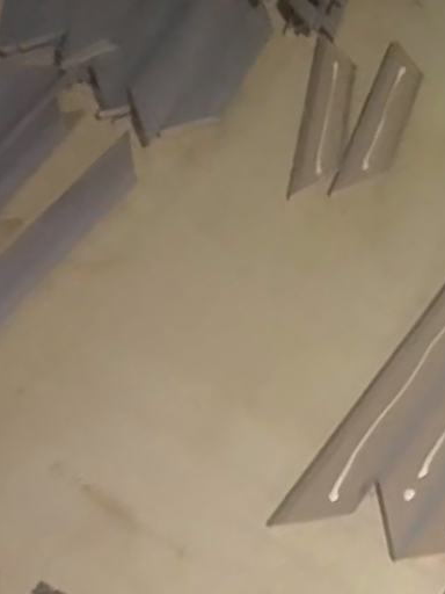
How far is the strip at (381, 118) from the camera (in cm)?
75.0
